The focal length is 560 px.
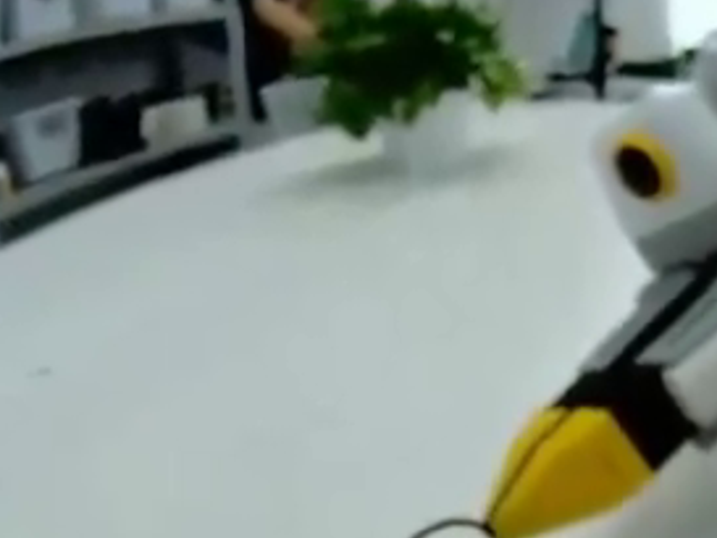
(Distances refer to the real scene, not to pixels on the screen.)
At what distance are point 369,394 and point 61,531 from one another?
0.659ft

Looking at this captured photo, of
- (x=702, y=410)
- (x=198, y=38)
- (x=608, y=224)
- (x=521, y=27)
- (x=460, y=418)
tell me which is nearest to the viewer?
(x=702, y=410)

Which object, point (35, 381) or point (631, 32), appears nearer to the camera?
point (35, 381)

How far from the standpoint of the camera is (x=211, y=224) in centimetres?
74.5

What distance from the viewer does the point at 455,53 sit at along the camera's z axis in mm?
752

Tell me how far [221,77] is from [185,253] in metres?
2.497

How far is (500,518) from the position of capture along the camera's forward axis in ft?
0.477

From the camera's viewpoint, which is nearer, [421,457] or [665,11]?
[421,457]

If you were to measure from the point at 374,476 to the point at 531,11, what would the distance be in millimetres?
5151

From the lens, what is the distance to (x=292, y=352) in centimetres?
39.2

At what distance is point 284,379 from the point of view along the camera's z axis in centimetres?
36.0

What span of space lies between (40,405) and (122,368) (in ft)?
0.242

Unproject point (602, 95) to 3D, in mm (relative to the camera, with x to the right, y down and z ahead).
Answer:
(908, -698, 1946)

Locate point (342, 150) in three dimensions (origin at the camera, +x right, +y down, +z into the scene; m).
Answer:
(-0.037, -0.243, 1.140)

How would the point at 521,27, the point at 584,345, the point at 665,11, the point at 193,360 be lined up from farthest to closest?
the point at 521,27 → the point at 665,11 → the point at 193,360 → the point at 584,345

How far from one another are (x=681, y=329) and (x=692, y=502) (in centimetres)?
11.7

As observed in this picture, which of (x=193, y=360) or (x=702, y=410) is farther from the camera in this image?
(x=193, y=360)

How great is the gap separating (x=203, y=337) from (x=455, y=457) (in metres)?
0.243

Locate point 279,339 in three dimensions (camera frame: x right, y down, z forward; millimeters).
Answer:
(-59, 51, 411)

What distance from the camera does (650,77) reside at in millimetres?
3227

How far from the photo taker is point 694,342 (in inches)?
5.46

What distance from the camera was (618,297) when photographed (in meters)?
0.399

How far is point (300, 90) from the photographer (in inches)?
53.82
